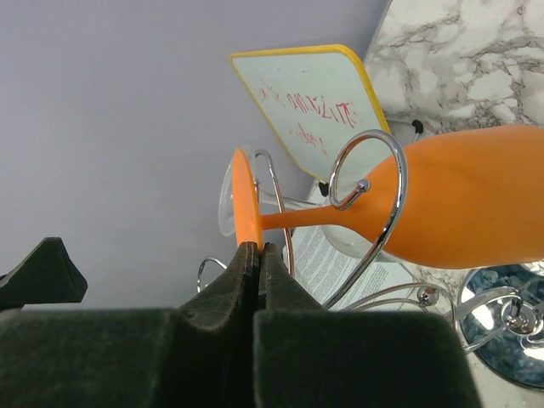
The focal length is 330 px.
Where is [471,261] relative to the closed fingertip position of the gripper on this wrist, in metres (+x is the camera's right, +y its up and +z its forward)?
(0.096, -0.006, 0.002)

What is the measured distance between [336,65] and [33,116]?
1.522 ft

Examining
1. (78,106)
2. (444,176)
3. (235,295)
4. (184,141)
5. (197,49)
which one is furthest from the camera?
(184,141)

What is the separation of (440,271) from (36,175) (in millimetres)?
640

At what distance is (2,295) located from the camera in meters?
0.282

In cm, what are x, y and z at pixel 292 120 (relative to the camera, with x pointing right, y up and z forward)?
(3.0, 14.4, 55.6)

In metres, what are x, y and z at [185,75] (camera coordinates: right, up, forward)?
(-0.153, 0.226, 0.571)

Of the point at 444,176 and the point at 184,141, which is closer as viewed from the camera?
the point at 444,176

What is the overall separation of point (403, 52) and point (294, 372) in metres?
0.642

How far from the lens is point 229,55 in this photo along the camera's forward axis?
1.928 ft

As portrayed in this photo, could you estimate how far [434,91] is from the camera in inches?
19.75

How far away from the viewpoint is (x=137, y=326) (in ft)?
0.107

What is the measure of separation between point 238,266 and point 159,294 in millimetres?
703

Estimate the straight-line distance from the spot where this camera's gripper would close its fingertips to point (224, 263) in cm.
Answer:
64.6

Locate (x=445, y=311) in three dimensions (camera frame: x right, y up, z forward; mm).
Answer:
(228, -140, 440)

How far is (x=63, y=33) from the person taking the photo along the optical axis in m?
0.479

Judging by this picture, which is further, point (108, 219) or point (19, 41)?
point (108, 219)

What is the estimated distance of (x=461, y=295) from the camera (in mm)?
410

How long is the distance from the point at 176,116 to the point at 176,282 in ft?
1.210

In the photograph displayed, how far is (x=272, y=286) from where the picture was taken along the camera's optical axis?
0.299 feet

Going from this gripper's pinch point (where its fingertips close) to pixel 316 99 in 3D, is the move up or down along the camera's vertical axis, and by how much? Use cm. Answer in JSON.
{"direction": "up", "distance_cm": 15.8}

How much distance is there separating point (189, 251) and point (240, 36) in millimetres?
439

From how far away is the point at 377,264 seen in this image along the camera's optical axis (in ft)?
1.789

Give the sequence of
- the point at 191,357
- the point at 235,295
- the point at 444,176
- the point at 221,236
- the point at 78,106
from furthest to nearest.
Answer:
the point at 221,236, the point at 78,106, the point at 444,176, the point at 235,295, the point at 191,357

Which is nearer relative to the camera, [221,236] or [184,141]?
[184,141]

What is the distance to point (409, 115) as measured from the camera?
536 mm

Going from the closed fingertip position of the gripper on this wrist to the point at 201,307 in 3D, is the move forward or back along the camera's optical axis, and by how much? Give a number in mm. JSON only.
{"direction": "back", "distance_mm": 72}
